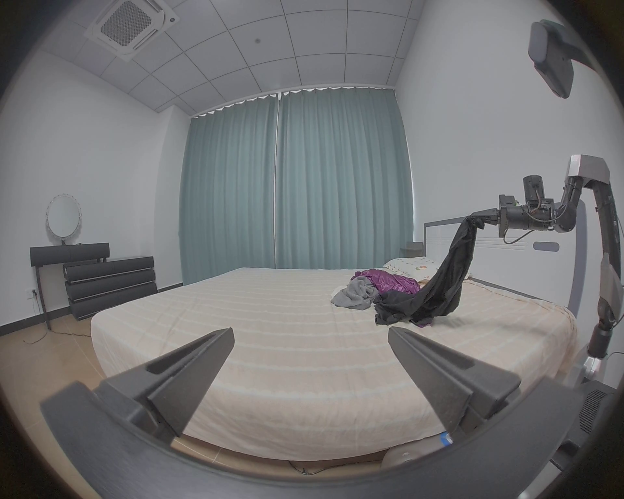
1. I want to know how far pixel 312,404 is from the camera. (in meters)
about 0.249 meters
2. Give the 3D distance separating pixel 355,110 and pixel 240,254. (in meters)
about 2.449 meters
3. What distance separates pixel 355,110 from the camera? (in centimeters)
about 181.1 centimeters
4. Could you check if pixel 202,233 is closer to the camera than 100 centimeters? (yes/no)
no
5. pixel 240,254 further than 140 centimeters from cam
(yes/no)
yes
